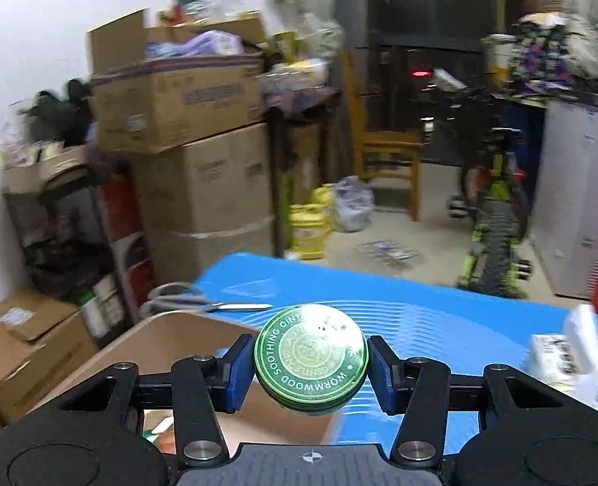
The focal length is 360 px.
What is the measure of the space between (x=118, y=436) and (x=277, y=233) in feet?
4.45

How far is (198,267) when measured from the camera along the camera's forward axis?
1.04 m

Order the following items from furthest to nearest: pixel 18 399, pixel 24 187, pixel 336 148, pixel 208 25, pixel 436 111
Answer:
1. pixel 436 111
2. pixel 336 148
3. pixel 208 25
4. pixel 24 187
5. pixel 18 399

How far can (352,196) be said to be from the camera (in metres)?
1.82

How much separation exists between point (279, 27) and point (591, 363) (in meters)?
2.02

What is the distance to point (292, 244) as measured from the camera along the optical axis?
154.2 centimetres

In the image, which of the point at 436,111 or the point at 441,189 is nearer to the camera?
the point at 441,189

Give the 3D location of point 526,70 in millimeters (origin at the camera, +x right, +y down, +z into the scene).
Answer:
(1185, -937, 1495)

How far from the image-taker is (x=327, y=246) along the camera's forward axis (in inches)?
65.76

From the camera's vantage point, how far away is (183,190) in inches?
37.11

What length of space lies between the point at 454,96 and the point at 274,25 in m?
1.09

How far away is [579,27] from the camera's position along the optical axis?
1.11m

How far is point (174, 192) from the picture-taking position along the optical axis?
37.84 inches

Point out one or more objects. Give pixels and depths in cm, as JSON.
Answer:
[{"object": "green ointment tin", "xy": [312, 359], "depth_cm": 11.3}, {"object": "bin", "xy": [158, 348], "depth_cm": 32.0}]

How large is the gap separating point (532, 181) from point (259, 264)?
1.76 meters

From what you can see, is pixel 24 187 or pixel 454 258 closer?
pixel 24 187

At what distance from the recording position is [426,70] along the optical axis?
2.63 meters

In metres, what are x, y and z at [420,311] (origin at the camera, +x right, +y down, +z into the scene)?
(0.172, 0.097, 0.494)
